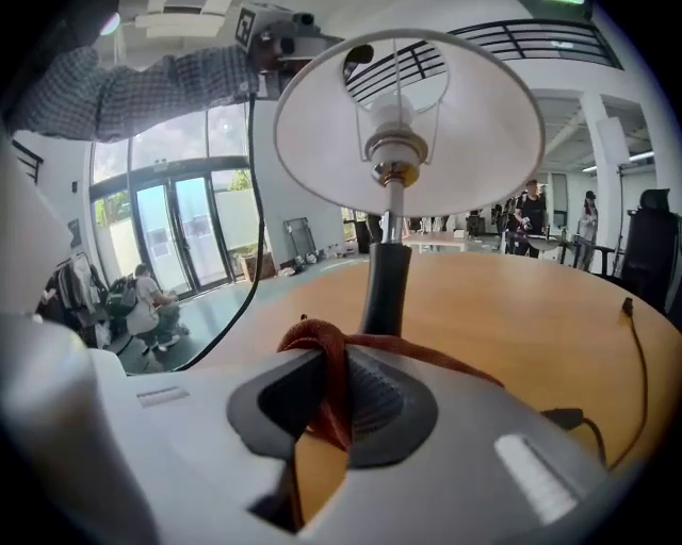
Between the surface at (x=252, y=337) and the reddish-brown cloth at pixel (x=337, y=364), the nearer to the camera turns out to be the reddish-brown cloth at pixel (x=337, y=364).
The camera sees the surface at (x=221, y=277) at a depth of 2.95 m.
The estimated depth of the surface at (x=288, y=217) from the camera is 3.49 m.
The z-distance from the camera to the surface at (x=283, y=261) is 3.56 m.
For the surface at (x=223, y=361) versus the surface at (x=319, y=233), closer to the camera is the surface at (x=223, y=361).
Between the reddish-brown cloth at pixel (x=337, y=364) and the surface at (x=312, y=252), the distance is 3.88 m.
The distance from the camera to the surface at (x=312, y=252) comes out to 3.90 m.
